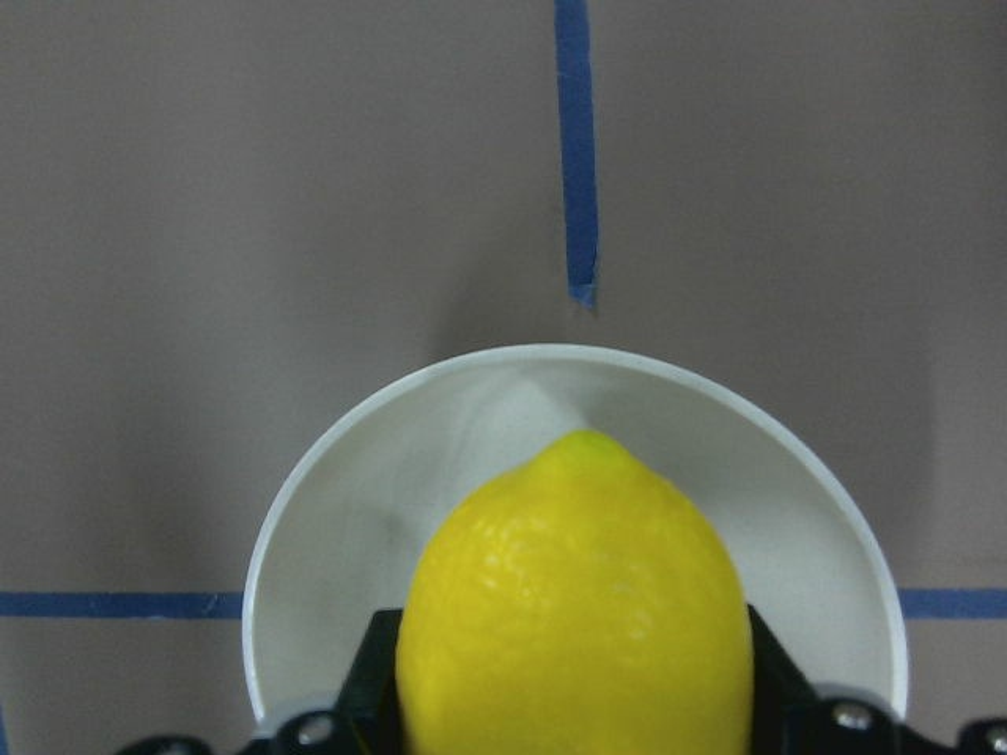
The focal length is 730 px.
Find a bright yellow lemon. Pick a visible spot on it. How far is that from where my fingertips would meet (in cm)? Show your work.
Where the fingertips would meet: pixel (560, 640), depth ≈ 16.0 cm
Bright yellow lemon: pixel (575, 614), depth ≈ 12.2 cm
Ahead = object depth − fingertip depth = 12.2 − 16.0 = -3.8 cm
Right of the fingertips ≈ 0.0 cm
Down from the fingertips ≈ -1.8 cm
Total distance = √(ahead² + right² + down²) = √((-3.8)² + 0.0² + (-1.8)²) = 4.2 cm
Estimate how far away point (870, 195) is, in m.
0.207
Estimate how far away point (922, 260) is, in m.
0.208
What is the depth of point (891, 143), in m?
0.204
